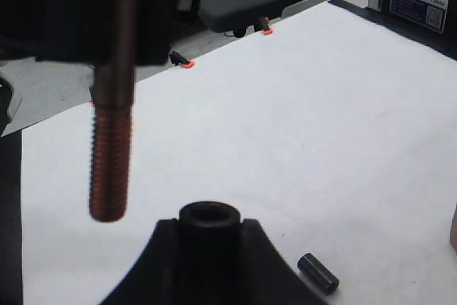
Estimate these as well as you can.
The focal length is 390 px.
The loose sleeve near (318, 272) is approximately 1.8 cm in width.
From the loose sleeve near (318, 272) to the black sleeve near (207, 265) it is 26.2 cm.
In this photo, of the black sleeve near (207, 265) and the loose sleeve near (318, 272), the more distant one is the loose sleeve.
